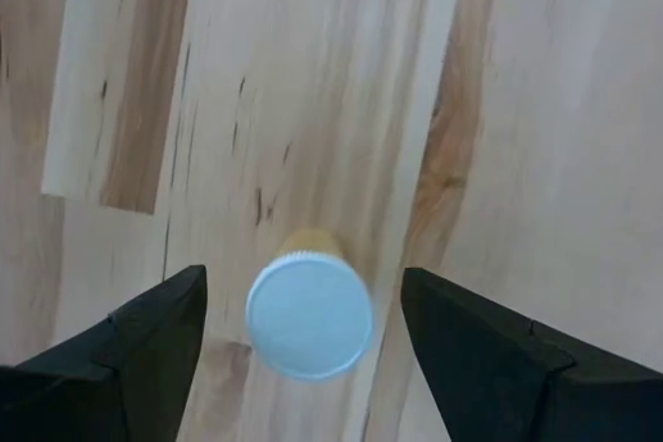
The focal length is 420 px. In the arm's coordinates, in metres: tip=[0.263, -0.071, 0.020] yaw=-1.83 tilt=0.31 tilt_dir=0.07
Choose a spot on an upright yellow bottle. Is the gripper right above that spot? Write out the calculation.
Upright yellow bottle: pixel (309, 317)
Going straight down, the gripper lands at: (312, 287)
Offset right in the picture ≈ 0.000 m
Offset up in the picture ≈ 0.002 m
Picture right, in the arm's axes = (cos(yaw), sin(yaw)) = (cos(-1.83), sin(-1.83)) = (-0.256, -0.967)
Picture up, in the arm's axes = (-sin(yaw), cos(yaw)) = (0.967, -0.256)
Move = offset right * picture right + offset up * picture up = 0.000 * (-0.256, -0.967) + 0.002 * (0.967, -0.256) = (0.002, -0.001) m
New position = tip + move = (0.263, -0.071) + (0.002, -0.001) = (0.265, -0.072) m
Length of the move = sqrt(0.002^2 + (-0.001)^2) = 0.002 m
Lined up (within 0.02 m)? 0.002 < 0.02, so yes
